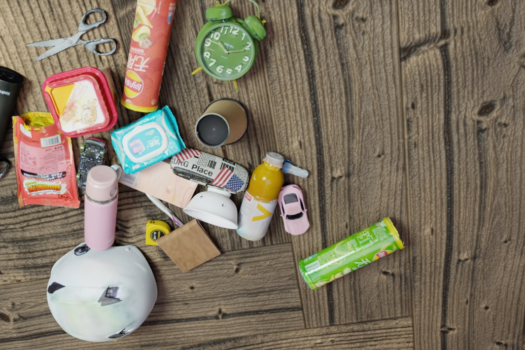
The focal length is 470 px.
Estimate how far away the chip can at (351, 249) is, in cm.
99.4
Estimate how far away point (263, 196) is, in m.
0.917
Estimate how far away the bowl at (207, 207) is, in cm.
95.9
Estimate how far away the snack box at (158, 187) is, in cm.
96.8
